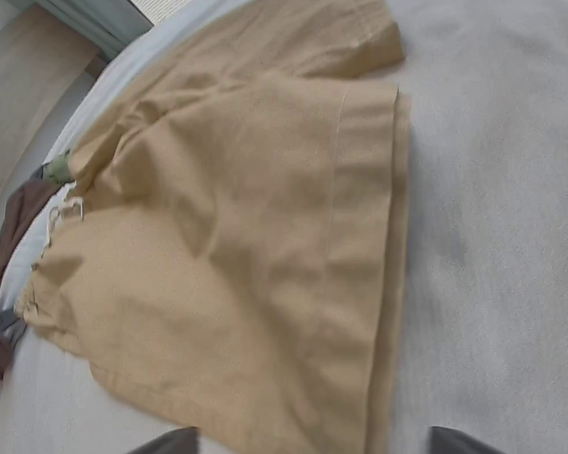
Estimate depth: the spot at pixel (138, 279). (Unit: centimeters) Somewhere near 19.3 centimeters.
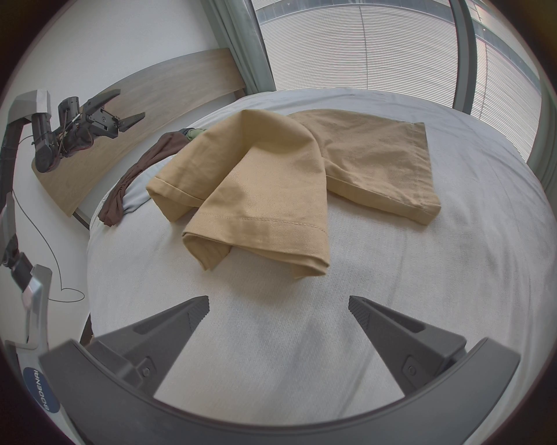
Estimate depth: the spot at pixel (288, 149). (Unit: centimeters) Somewhere near 14.5 centimeters.
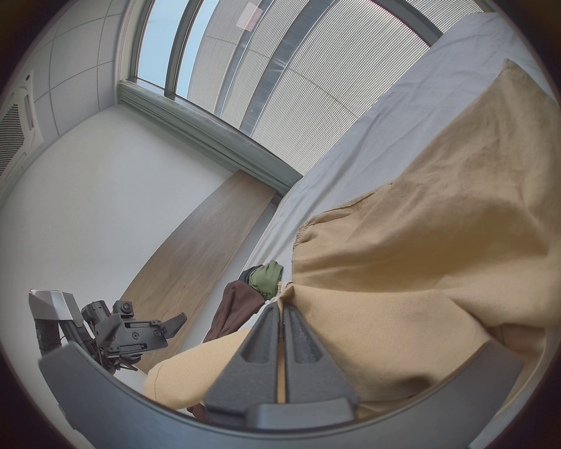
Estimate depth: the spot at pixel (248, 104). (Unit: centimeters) Somewhere near 95.4 centimeters.
